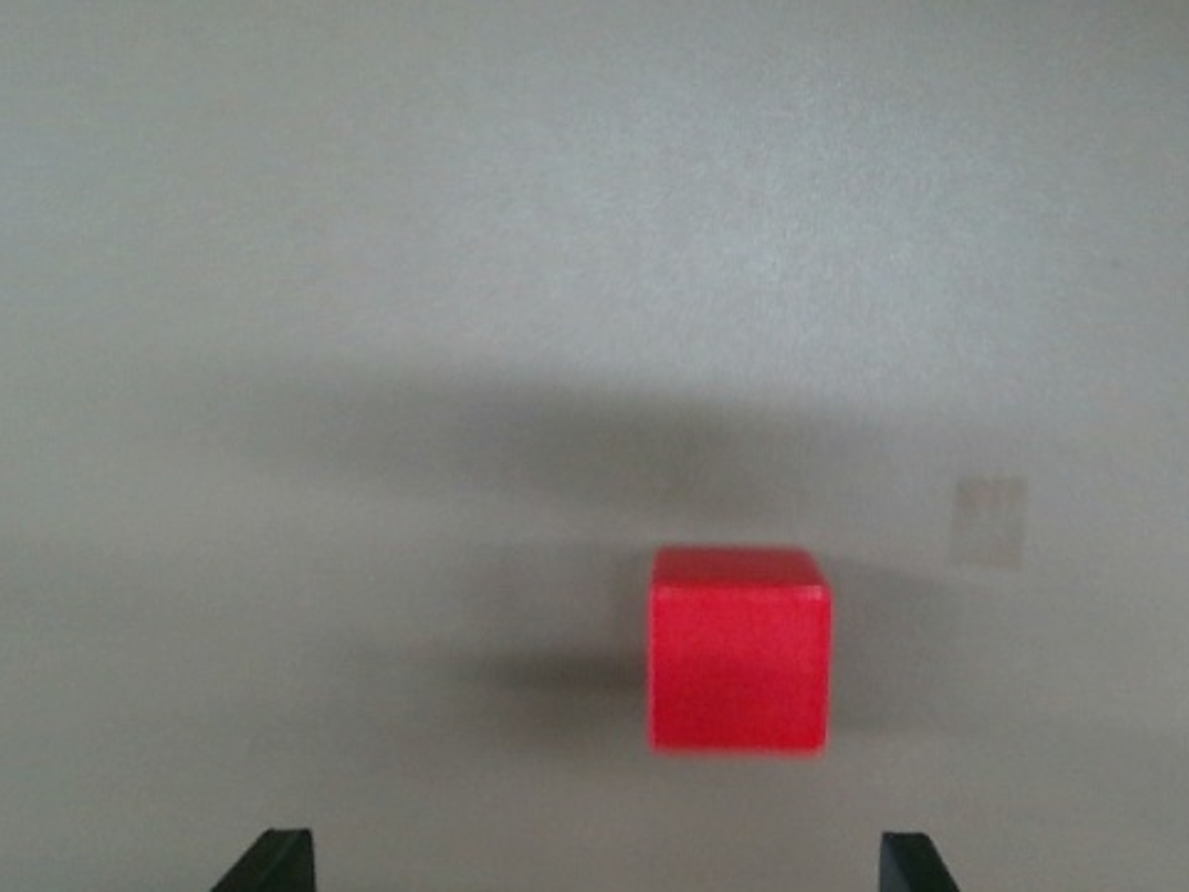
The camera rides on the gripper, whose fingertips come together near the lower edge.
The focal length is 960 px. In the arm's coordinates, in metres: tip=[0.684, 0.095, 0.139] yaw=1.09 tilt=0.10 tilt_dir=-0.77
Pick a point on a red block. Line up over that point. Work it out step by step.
Red block: at (737, 616)
Where the gripper would land: (641, 600)
Error right in the image ≈ 0.028 m
Error up in the image ≈ 0.010 m
Image right, in the arm's axes = (cos(yaw), sin(yaw)) = (cos(1.09), sin(1.09)) = (0.462, 0.887)
Image up, in the arm's axes = (-sin(yaw), cos(yaw)) = (-0.887, 0.462)
Move = error right × image right + error up × image up = 0.028 × (0.462, 0.887) + 0.010 × (-0.887, 0.462) = (0.004, 0.029) m
Target = tip + move = (0.684, 0.095) + (0.004, 0.029) = (0.688, 0.124) m
Length of the move = √(0.004² + 0.029²) = 0.029 m
Lined up before moving (within 0.02 m)? 0.029 ≥ 0.02, so no
